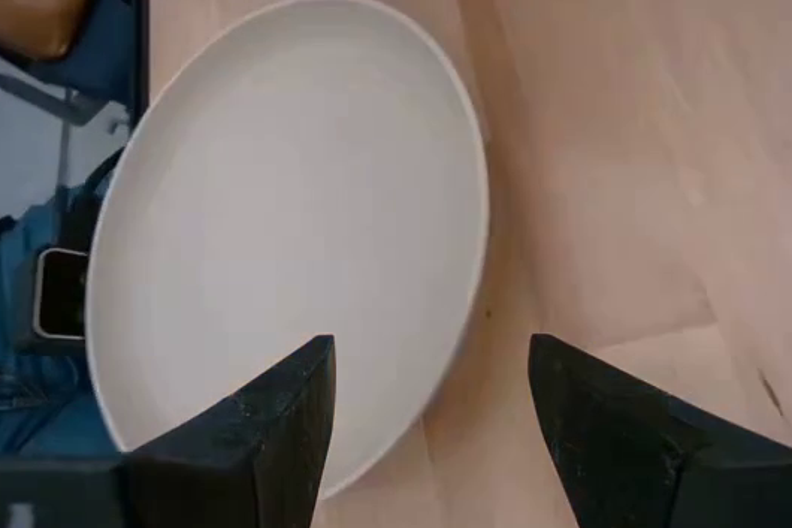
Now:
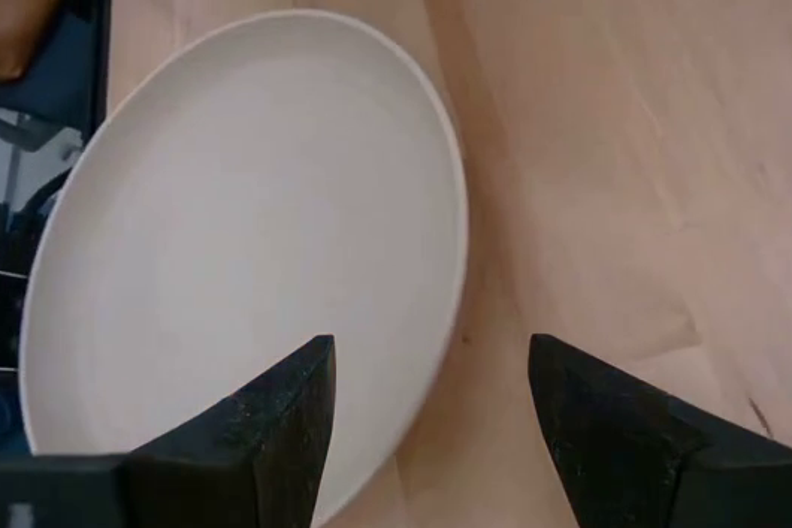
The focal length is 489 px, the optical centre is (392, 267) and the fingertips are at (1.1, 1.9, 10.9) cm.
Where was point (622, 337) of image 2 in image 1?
[638, 312]
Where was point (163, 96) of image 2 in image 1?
[203, 79]
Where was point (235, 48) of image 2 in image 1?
[269, 30]
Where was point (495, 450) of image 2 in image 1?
[514, 418]
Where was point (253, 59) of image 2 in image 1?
[286, 40]
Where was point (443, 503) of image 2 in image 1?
[465, 465]
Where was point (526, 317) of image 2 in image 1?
[545, 293]
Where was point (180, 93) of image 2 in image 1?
[218, 75]
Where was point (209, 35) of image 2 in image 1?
[245, 19]
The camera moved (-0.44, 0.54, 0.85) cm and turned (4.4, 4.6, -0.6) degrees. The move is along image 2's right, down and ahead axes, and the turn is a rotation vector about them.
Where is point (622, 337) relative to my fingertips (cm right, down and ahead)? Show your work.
Same point in image 1: (638, 312)
Lens distortion: small
Corrected for the turn = (638, 312) rotated by (-4.4, -4.6, 0.6) degrees = (592, 350)
Disparity in x = 592 - 622 = -30 px
Pixels from centre = 592 - 392 = 200 px
Depth = (focal length * move right - pixels from centre * move ahead) / disparity = (489 * (-0.44) - 200 * 0.85) / (-30) = (-215.16 - 170) / (-30) = -385.16 / (-30) = 12.8 cm
Right of the camera = (x - centre x) * depth / focal length = (622 - 392) * 12.8 / 489 = 6.0 cm
Down from the camera = (y - centre y) * depth / focal length = (337 - 267) * 12.8 / 489 = 1.8 cm
Offset = (right, down, depth) - fingertips = (6.0, 1.8, 12.8) - (1.1, 1.9, 10.9) = (4.9, -0.1, 1.9) cm
Between the fingers? no
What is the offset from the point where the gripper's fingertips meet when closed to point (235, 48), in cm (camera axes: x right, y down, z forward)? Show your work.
Same point in image 1: (269, 30)
Lens distortion: small
Corrected for the turn = (269, 30) rotated by (-4.4, -4.6, 0.6) degrees = (234, 69)
Disparity in y = 69 - 48 = 21 px
Pixels from centre = 69 - 267 = -198 px
Depth = (focal length * move down - pixels from centre * move ahead) / disparity = (489 * 0.54 - (-198) * 0.85) / 21 = (264.06 - (-168.3)) / 21 = 432.36 / 21 = 20.6 cm
Right of the camera = (x - centre x) * depth / focal length = (235 - 392) * 20.6 / 489 = -6.6 cm
Down from the camera = (y - centre y) * depth / focal length = (48 - 267) * 20.6 / 489 = -9.2 cm
Offset = (right, down, depth) - fingertips = (-6.6, -9.2, 20.6) - (1.1, 1.9, 10.9) = (-7.7, -11.1, 9.7) cm
Between the fingers? no
